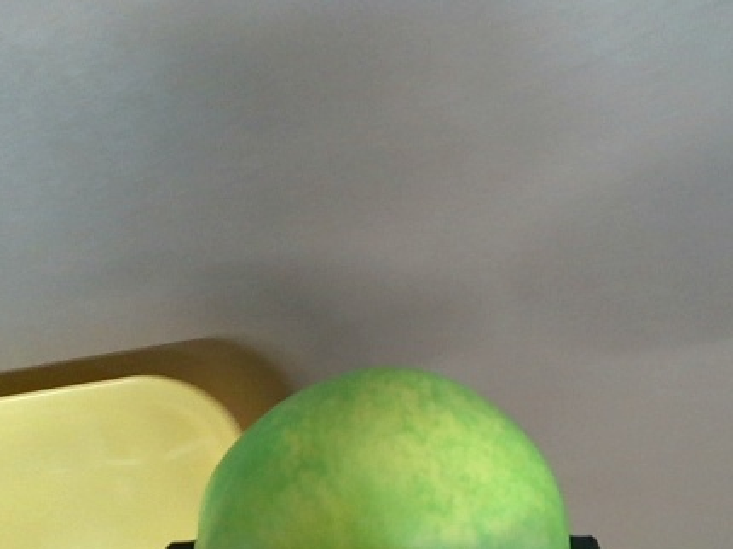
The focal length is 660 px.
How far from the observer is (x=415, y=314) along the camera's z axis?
286 millimetres

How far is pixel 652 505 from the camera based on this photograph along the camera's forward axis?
31.1cm

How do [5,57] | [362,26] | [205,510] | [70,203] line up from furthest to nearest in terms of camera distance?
[70,203]
[5,57]
[362,26]
[205,510]

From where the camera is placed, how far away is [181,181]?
0.903ft

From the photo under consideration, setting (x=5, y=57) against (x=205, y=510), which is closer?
(x=205, y=510)

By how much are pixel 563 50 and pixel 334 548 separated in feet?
0.637

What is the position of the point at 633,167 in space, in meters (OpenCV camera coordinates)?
(0.103, -0.041, 0.248)

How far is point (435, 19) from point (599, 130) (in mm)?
73

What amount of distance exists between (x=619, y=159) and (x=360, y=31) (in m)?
0.108

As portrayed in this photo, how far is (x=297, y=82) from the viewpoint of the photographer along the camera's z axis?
9.97 inches

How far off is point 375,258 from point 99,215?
0.116m

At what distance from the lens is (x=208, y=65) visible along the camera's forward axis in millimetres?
255

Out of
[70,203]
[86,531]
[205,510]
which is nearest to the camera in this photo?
[205,510]

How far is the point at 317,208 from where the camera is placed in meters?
0.272

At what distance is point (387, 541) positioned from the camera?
109 millimetres

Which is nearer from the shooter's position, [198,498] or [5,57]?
[5,57]

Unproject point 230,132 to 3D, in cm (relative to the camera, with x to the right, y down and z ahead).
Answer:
(-5.2, -5.5, 26.4)

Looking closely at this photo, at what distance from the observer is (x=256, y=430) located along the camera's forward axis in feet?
0.435

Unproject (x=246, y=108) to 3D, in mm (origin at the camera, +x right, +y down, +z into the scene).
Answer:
(-45, -63, 260)

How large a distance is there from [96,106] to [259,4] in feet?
0.252

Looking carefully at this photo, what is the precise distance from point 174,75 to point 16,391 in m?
0.178

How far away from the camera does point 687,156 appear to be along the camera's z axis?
24.3 cm
